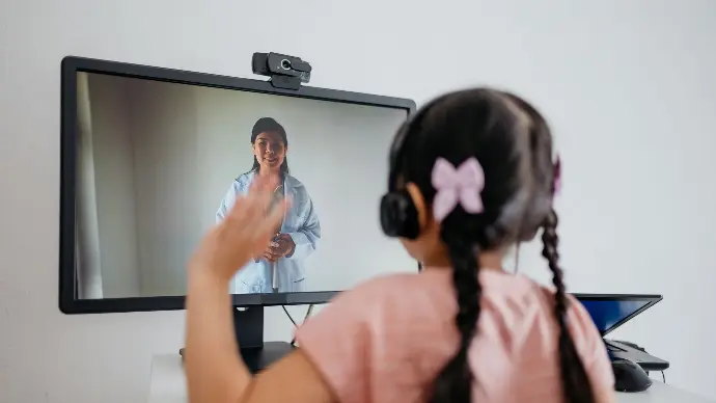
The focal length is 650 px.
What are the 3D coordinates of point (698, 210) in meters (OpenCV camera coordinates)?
(0.83, 0.02, 1.58)

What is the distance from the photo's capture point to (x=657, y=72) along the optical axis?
155 cm

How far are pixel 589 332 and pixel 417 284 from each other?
0.18 meters

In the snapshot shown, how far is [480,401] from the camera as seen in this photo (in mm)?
493

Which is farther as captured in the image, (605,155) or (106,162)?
(605,155)

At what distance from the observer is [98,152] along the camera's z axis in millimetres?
814

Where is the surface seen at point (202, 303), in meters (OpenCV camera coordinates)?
(-0.12, 0.08, 0.52)

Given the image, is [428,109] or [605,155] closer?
[428,109]

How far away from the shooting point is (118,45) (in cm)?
103

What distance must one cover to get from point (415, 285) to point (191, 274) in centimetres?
18

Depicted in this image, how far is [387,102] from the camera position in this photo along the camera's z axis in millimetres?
1017

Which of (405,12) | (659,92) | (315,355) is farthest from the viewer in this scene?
(659,92)

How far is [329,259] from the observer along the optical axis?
3.15 ft

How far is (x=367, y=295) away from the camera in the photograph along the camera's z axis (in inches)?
20.0

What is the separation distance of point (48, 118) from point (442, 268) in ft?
2.35

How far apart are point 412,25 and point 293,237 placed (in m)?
0.58

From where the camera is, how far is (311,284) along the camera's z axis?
3.09 feet

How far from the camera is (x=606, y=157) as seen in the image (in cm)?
148

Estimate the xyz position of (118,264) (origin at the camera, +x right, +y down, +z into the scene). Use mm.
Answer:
(-299, 79, 818)

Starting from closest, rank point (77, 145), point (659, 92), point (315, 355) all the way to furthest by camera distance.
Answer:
point (315, 355) → point (77, 145) → point (659, 92)

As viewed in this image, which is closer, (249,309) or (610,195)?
(249,309)

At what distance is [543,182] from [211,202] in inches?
19.1

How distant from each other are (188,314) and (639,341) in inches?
49.5
